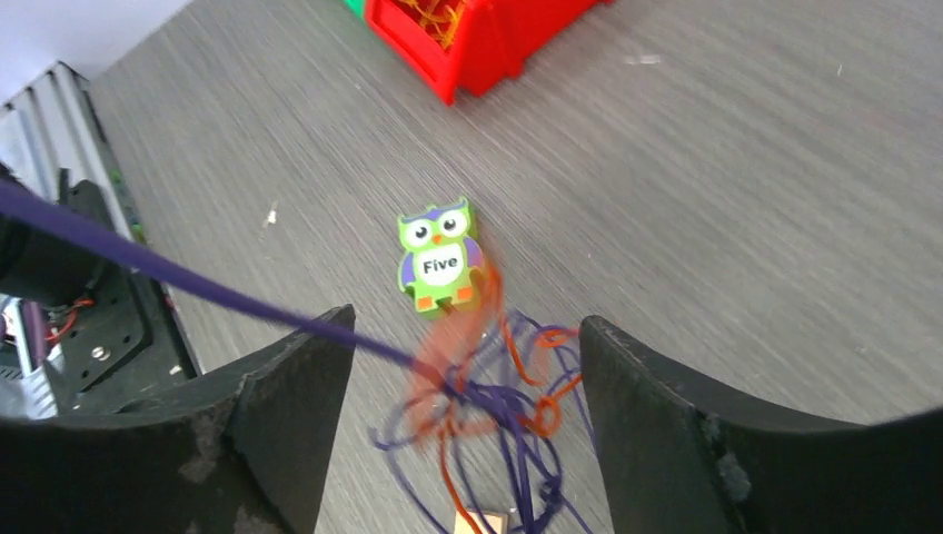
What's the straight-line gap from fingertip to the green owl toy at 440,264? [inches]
About 5.7 in straight-line.
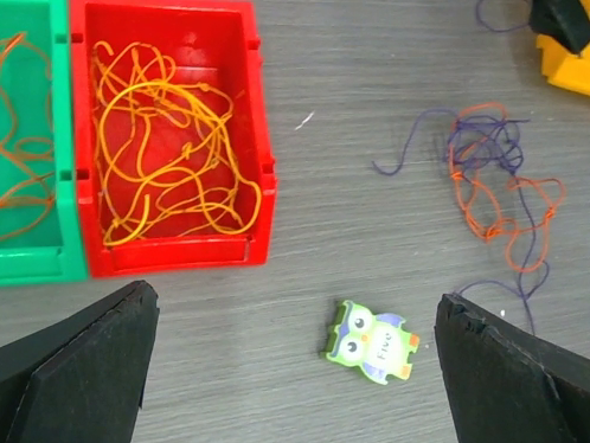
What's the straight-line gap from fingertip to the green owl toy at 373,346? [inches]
About 10.1 in straight-line.
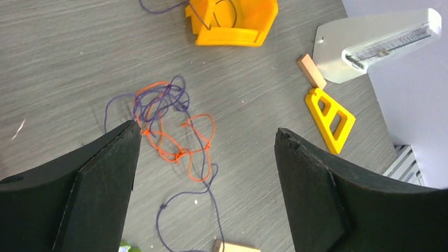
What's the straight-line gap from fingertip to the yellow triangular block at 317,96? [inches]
About 17.3 in straight-line.
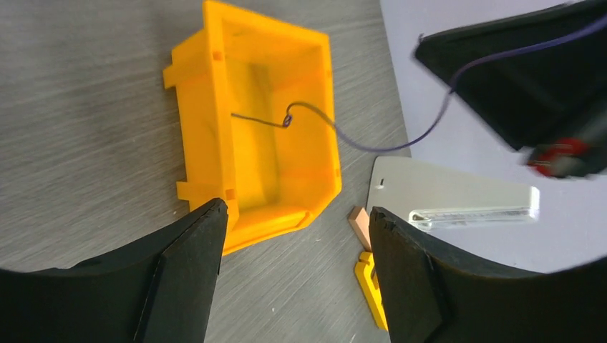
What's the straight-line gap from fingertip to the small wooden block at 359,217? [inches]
About 11.2 in straight-line.
